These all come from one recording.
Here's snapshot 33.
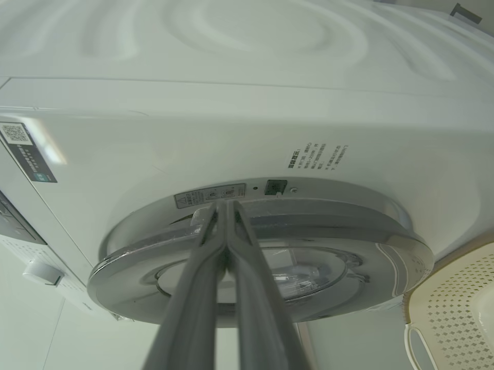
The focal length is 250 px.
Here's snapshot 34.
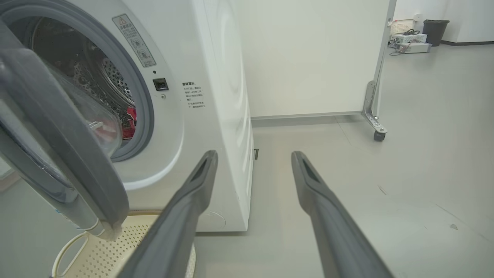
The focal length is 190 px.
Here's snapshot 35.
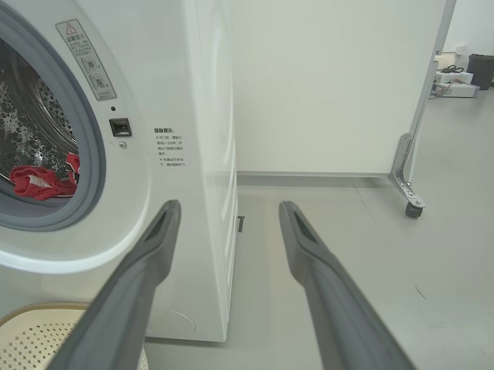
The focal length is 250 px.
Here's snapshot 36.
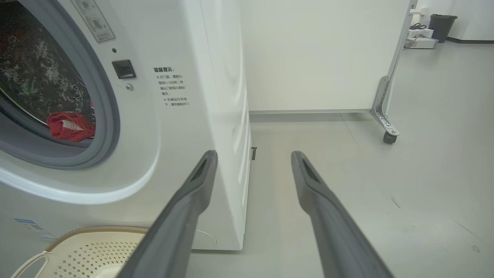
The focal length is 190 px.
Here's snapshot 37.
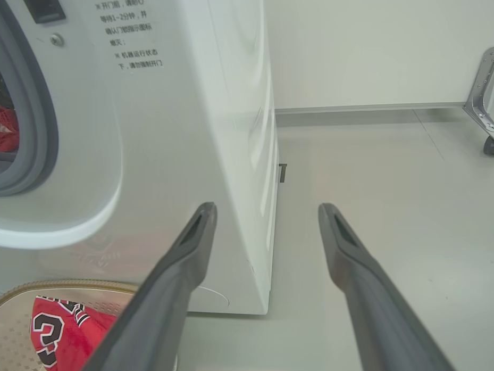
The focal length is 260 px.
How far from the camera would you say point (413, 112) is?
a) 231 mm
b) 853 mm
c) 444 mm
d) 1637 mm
b)
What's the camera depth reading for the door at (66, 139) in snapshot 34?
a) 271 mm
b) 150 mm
b)
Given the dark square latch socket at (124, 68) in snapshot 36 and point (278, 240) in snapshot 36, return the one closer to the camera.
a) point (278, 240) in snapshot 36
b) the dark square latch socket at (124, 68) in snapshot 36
b)
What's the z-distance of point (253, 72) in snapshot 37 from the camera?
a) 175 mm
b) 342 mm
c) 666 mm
b)
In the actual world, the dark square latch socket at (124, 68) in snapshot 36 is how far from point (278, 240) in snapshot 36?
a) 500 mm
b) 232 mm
a)
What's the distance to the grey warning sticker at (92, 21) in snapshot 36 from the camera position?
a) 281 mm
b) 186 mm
b)
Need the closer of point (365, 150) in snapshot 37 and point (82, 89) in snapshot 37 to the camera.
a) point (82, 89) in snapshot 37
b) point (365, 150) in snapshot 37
a)
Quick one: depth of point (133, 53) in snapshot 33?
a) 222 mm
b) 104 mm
a)
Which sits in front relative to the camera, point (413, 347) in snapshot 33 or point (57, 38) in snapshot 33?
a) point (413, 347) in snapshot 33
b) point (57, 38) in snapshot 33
b)
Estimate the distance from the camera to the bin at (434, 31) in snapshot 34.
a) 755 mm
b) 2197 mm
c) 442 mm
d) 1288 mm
b)
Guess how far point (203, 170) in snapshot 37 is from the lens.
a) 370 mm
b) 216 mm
b)
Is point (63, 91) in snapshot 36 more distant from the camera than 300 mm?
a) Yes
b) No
a)
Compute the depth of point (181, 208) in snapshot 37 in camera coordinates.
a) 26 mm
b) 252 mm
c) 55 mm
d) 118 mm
b)
